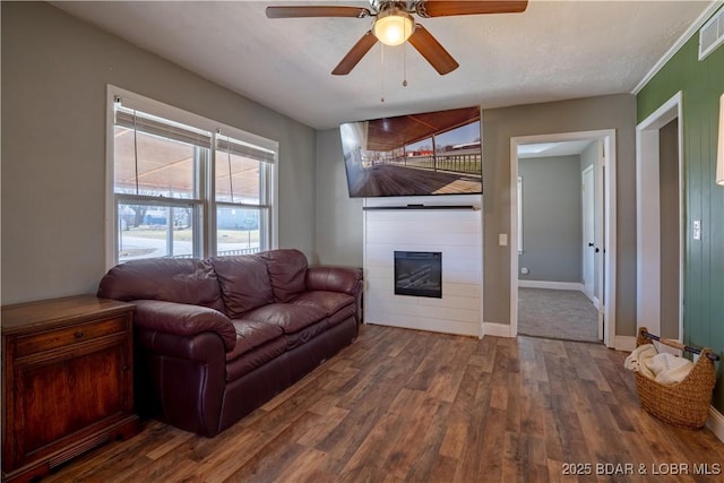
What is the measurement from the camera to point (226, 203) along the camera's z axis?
11.1ft

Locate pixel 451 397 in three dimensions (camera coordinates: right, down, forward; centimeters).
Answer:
(65, 113, 242)

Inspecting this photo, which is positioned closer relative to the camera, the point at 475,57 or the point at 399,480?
the point at 399,480

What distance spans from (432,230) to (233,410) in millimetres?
2790

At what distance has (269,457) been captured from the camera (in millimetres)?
1783

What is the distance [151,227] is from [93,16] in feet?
4.76

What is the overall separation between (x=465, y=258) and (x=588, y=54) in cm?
214

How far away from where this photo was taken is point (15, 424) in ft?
4.92

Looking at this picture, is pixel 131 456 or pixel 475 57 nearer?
pixel 131 456

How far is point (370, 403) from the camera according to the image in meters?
2.34

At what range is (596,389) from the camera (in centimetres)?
254

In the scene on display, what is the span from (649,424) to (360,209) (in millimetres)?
3410

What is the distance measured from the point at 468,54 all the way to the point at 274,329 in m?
2.56

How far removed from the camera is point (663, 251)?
3178 millimetres

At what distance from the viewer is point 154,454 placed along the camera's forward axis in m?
1.80

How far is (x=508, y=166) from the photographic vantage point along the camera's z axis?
3758 millimetres

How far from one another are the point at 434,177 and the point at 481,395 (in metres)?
2.27

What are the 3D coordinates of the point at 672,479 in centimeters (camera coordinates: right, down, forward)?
(151, 115, 163)

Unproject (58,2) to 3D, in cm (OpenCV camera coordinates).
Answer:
(-183, -144, 202)

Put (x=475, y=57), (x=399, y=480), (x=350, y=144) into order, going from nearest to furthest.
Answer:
(x=399, y=480)
(x=475, y=57)
(x=350, y=144)

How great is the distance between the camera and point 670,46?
8.13 ft

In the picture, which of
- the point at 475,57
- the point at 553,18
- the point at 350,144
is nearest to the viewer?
the point at 553,18
